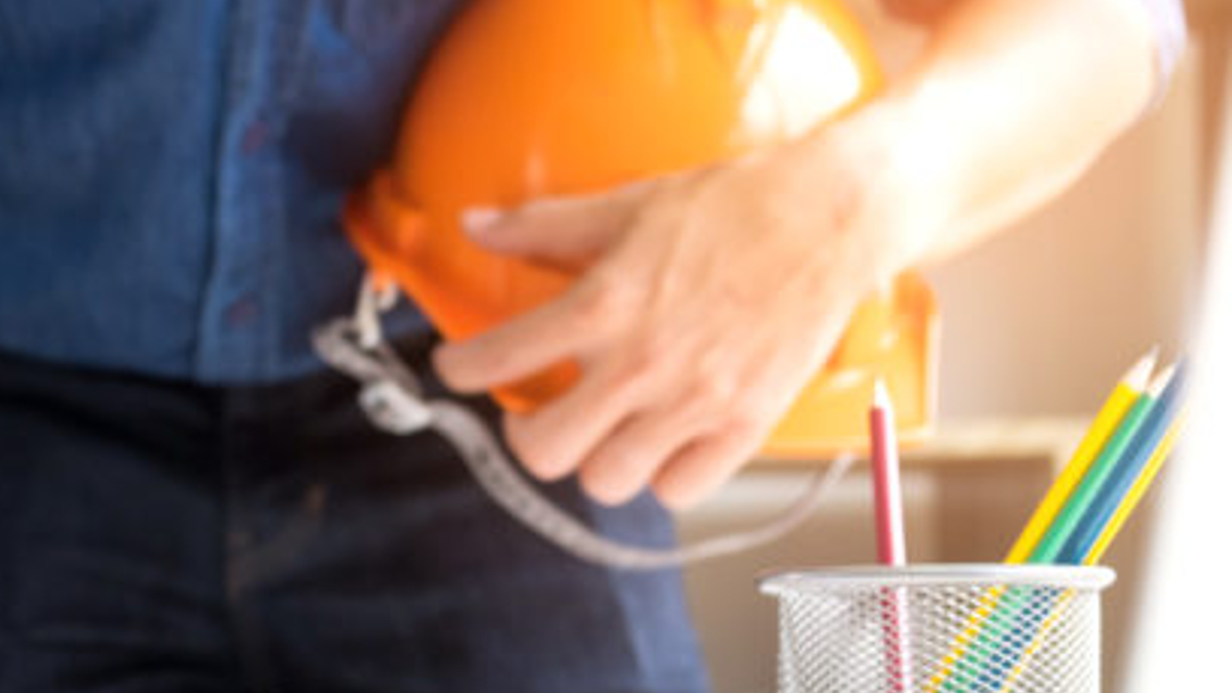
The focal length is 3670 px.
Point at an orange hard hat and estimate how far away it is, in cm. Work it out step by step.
Pixel: (628, 113)
Edge pixels: (428, 59), (930, 295)
Size in pixels = sqrt((930 - 428)**2 + (295 - 59)**2) = 555 px
Real size ~ 22.6 cm
Distance from the camera = focal length * real size / size in pixels = 3670 * 22.6 / 555 = 149.4 cm
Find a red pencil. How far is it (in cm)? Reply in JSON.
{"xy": [894, 633], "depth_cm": 99.6}
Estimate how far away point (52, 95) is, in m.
1.58
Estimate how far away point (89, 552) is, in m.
1.60
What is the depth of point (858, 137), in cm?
139.1
